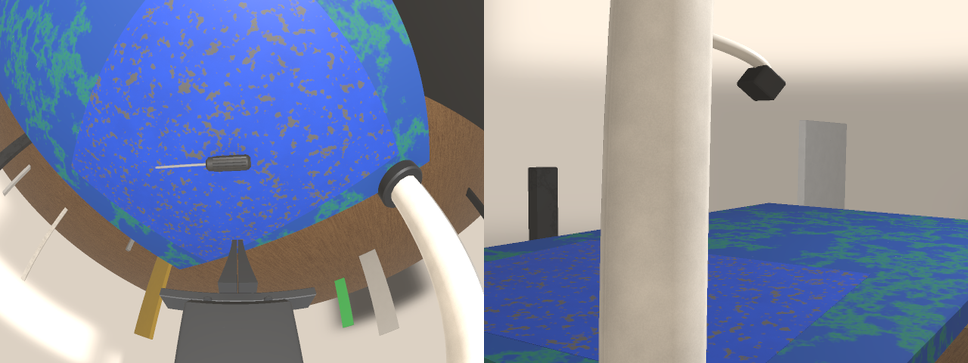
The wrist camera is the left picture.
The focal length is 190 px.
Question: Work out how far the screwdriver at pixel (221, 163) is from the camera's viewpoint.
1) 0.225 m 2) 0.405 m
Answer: 1

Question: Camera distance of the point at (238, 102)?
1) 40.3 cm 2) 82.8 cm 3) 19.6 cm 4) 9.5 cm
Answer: 3

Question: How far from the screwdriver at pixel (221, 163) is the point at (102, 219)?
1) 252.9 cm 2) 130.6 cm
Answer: 1

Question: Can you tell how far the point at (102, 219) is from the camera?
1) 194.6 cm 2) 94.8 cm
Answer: 1

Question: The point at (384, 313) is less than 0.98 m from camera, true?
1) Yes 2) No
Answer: 2

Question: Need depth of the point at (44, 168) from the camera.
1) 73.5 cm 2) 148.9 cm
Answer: 2

